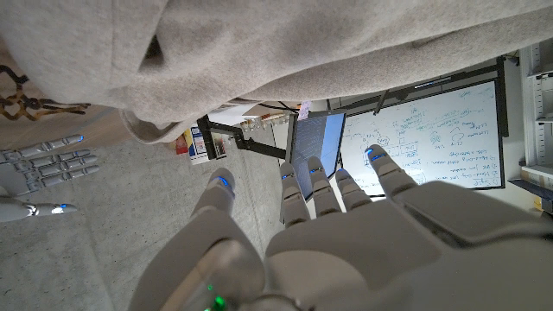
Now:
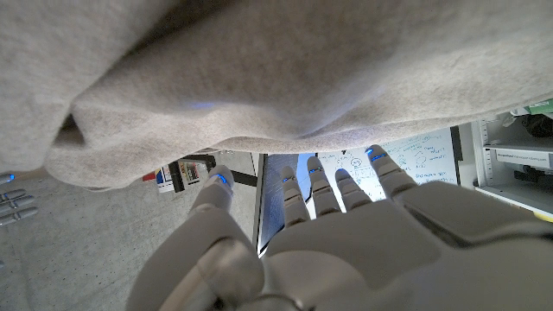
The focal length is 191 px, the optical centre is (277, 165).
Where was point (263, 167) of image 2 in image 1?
[292, 131]
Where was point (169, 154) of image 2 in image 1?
[220, 94]
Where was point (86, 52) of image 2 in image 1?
out of view
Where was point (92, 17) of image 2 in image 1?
out of view
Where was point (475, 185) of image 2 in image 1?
[522, 164]
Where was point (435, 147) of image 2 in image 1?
[475, 122]
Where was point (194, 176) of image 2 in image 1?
[222, 152]
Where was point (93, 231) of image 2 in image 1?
[138, 197]
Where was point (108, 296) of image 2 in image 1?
[152, 253]
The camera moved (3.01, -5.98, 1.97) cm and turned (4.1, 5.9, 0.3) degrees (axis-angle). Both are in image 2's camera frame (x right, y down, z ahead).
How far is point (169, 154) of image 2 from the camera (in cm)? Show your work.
Match in image 1: (220, 94)
Lens distortion: small, but non-square pixels can throw off triangulation
Depth ≈ 25.0 cm
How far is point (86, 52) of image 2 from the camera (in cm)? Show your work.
Match in image 1: out of view, so can't triangulate
Depth ≈ 7.5 cm
